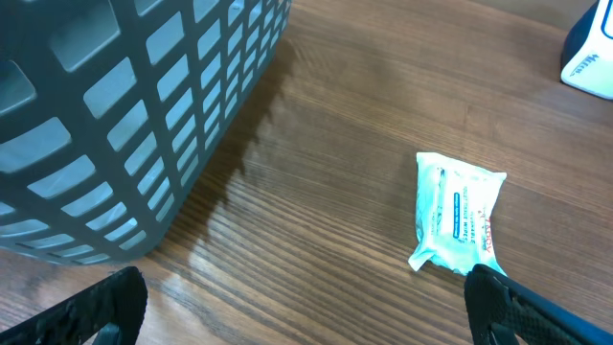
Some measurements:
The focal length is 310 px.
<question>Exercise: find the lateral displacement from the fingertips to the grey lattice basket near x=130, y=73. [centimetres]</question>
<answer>7.2 centimetres left.</answer>
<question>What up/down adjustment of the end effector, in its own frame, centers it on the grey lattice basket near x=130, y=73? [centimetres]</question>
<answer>5.3 centimetres up.</answer>
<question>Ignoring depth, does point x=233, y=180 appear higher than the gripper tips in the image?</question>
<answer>Yes.</answer>
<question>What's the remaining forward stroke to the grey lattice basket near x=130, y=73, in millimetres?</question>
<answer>61 millimetres.</answer>
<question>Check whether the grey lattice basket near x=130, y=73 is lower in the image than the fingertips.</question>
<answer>No.</answer>
